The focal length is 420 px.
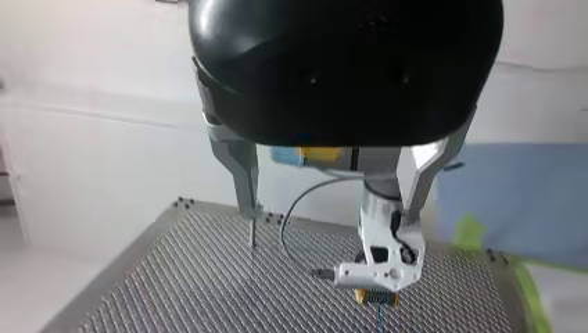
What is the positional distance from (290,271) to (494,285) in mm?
422

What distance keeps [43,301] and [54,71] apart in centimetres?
87.7

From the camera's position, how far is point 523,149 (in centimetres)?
112.4

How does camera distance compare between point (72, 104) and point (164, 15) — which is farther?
point (72, 104)

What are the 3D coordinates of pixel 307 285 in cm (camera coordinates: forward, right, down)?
(82.5, 1.7, 20.7)

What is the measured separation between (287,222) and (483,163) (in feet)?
1.86

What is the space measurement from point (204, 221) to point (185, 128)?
515 millimetres

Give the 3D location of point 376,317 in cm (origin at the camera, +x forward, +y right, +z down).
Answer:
(76.2, 14.0, 24.8)

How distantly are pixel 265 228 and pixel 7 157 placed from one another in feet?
4.22

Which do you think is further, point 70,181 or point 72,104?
point 70,181

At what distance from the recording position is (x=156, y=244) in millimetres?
907

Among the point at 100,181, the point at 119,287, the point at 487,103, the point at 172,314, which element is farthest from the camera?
the point at 100,181

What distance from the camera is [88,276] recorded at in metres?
1.79

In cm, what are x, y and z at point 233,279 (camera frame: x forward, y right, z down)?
(82.6, -12.7, 19.6)

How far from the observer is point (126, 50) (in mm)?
1346

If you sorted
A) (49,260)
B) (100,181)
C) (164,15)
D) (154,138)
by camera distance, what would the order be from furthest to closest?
1. (49,260)
2. (100,181)
3. (154,138)
4. (164,15)

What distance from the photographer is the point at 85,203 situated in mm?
1692

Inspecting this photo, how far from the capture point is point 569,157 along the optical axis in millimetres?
1107

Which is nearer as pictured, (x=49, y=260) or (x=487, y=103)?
(x=487, y=103)

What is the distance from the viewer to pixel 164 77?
4.439 ft

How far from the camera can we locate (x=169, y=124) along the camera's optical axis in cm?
142.6

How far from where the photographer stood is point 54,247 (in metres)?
1.84

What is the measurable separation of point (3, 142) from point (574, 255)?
6.559ft
